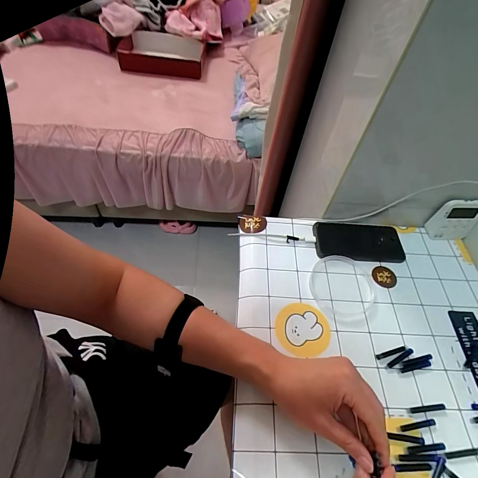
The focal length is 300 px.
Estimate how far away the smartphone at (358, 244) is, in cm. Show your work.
Opposite edges: (315, 239), (402, 246)
Physical span across the view ≈ 15.1 cm
Apparent span = sqrt((402 - 315)^2 + (246 - 239)^2) = 87 px
Depth = focal length * physical span / apparent span = 300 * 15.1 / 87 = 52.1 cm
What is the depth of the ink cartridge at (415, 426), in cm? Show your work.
Opposite edges: (399, 429), (435, 421)
Physical span across the view ≈ 4.5 cm
Apparent span = sqrt((435 - 399)^2 + (429 - 421)^2) = 37 px
Depth = focal length * physical span / apparent span = 300 * 4.5 / 37 = 36.5 cm
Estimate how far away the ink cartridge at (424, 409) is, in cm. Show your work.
Opposite edges: (408, 411), (445, 406)
Physical span across the view ≈ 4.7 cm
Apparent span = sqrt((445 - 408)^2 + (411 - 406)^2) = 37 px
Depth = focal length * physical span / apparent span = 300 * 4.7 / 37 = 38.1 cm
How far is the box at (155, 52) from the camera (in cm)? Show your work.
Opposite edges: (116, 49), (204, 59)
Physical span across the view ≈ 36.7 cm
Apparent span = sqrt((204 - 116)^2 + (59 - 49)^2) = 89 px
Depth = focal length * physical span / apparent span = 300 * 36.7 / 89 = 123.7 cm
